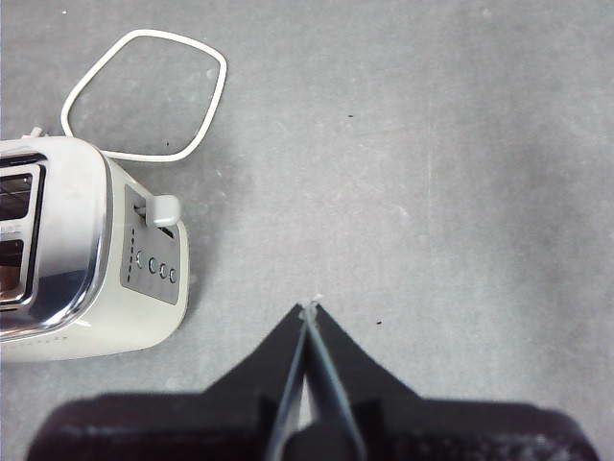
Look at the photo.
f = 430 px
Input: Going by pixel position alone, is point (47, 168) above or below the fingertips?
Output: above
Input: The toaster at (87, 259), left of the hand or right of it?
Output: left
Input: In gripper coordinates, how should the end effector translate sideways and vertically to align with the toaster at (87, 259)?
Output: 15.6 cm to the left and 5.6 cm down
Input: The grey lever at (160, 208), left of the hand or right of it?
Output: left
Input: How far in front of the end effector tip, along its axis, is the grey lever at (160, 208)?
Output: around 22.1 cm
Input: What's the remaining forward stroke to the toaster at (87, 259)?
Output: around 15.7 cm
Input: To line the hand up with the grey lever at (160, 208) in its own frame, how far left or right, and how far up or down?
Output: 12.5 cm to the left and 4.0 cm down
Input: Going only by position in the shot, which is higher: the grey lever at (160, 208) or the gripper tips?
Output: the grey lever at (160, 208)
